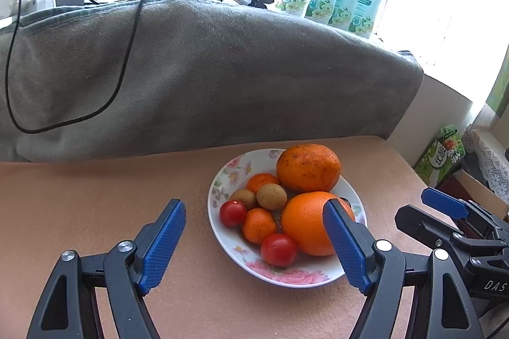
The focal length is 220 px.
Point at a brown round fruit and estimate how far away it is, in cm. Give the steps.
Position in the image: (271, 195)
Endpoints: (256, 197), (287, 197)
Size in the image = 287 - 256 = 31 px
Actual size ≈ 2.9 cm
Depth = focal length × actual size / size in the image = 220 × 2.9 / 31 = 20.6 cm
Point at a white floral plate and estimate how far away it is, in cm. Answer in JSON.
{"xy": [309, 270], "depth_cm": 17.5}
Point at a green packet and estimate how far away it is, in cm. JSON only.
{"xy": [433, 164], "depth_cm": 57.8}
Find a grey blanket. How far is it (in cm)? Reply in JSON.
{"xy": [214, 75], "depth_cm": 20.8}
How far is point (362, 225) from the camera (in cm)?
8.7
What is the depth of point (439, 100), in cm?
44.5
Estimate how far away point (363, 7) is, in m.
0.398
